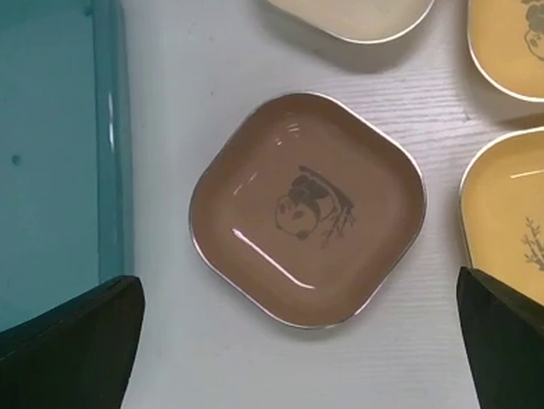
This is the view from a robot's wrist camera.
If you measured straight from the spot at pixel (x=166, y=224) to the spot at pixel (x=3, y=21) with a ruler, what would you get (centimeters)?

22.5

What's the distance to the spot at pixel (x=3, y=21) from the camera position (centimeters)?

47.4

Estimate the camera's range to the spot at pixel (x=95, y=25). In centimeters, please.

36.7

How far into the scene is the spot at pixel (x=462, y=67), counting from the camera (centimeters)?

39.4

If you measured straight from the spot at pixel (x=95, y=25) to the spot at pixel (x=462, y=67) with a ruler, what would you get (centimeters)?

25.6

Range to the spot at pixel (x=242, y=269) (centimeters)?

39.6

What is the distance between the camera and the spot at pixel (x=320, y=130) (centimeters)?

40.2

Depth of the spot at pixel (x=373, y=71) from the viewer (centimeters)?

40.7

